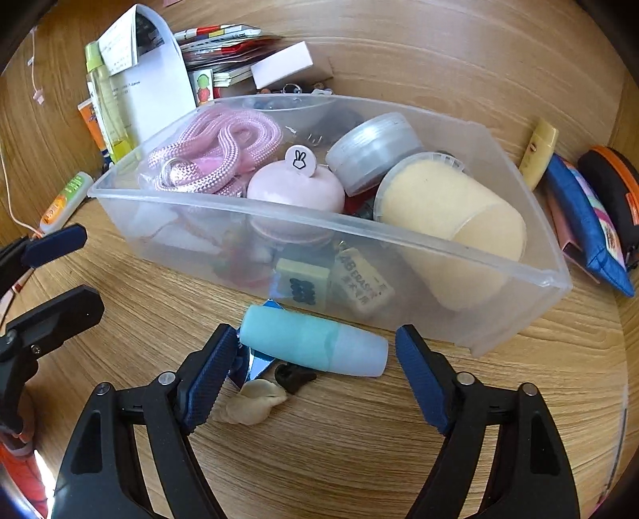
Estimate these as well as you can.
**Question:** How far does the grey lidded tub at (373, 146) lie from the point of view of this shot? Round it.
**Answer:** 0.12 m.

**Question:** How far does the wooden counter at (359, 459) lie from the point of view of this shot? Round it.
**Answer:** 0.09 m.

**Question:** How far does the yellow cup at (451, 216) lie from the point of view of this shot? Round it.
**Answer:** 0.08 m.

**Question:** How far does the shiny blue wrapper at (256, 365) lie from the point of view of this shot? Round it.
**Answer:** 0.11 m.

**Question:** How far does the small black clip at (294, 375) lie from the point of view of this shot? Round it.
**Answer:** 0.11 m.

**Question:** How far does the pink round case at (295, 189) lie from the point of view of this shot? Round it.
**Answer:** 0.13 m.

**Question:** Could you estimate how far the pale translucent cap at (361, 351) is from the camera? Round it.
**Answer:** 0.10 m.

